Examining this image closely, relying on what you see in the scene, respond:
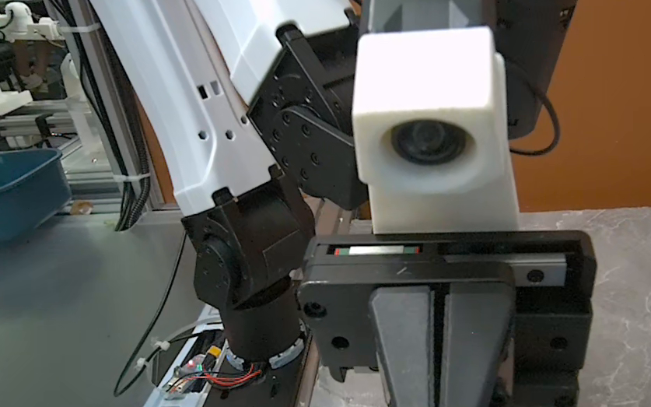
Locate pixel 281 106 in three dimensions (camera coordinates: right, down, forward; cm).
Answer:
(-1.9, -4.4, 28.2)

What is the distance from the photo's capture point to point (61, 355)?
1.687 ft

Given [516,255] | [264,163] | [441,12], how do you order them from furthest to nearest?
[264,163]
[516,255]
[441,12]

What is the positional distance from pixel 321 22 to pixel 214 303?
213 mm

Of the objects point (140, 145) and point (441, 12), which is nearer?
point (441, 12)

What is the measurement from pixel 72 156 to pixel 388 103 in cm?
101.0

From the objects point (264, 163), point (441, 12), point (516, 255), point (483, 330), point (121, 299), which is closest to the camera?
point (441, 12)

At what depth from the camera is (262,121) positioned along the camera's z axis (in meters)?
0.296

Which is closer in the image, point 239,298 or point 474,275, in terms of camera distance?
point 474,275

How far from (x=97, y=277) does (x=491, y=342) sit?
0.573 m

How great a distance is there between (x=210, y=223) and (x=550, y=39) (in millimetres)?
255

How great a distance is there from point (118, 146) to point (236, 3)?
0.501m

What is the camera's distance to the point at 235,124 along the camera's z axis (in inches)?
15.22

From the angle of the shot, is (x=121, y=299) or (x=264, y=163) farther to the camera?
(x=121, y=299)

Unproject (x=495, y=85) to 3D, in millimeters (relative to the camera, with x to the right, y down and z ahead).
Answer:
(37, -23, 111)

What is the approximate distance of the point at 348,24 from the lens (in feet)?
0.956

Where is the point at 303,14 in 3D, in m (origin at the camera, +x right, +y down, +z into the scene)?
(-0.007, -0.086, 0.284)

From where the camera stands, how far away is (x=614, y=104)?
0.635 metres

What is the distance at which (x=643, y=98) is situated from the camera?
62.6 centimetres

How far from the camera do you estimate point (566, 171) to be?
678mm

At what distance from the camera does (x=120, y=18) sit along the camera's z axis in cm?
37.8

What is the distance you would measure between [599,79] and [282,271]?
477 mm

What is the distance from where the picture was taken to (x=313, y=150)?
0.273 meters
